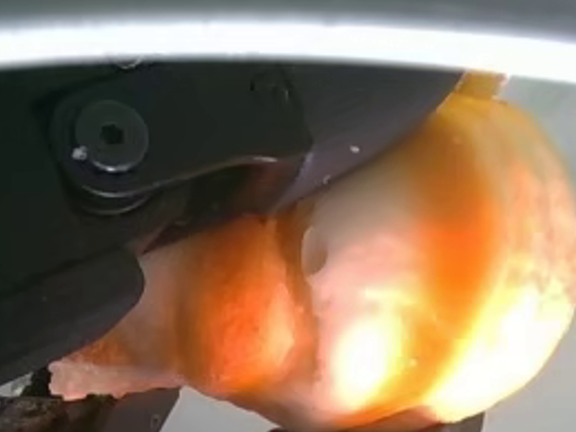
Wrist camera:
Prompt: camera to pixel (346,238) distance pls
Options: 10 centimeters | 7 centimeters
Response: 10 centimeters

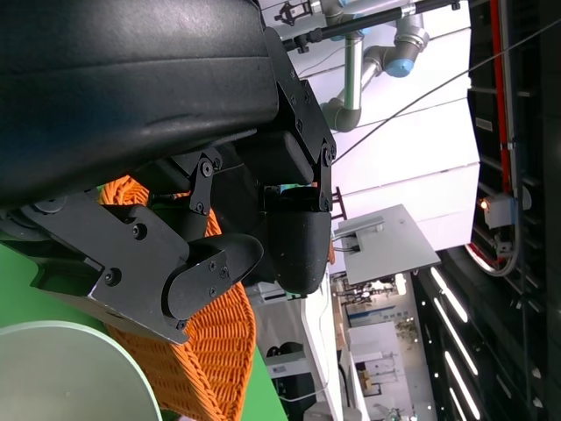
Prompt: camera to pixel (13,329) distance pls
Options: 9 centimeters | 51 centimeters | 28 centimeters | 16 centimeters
Response: 16 centimeters

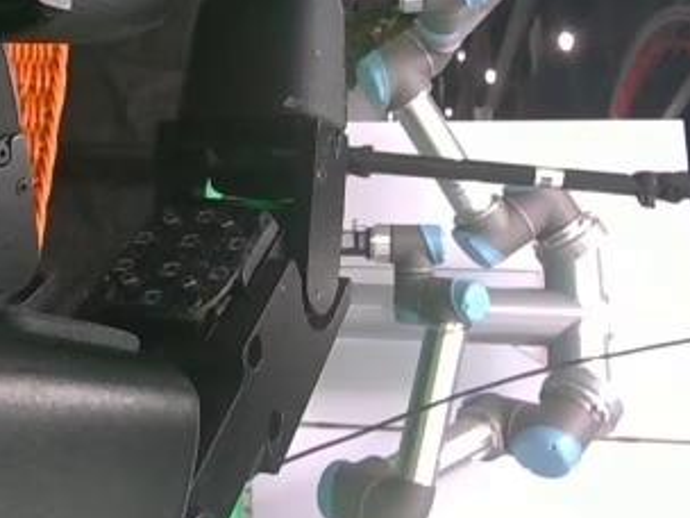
Prompt: camera to pixel (507,62) distance pls
Options: 127 centimeters | 274 centimeters | 590 centimeters | 1272 centimeters
Response: 590 centimeters

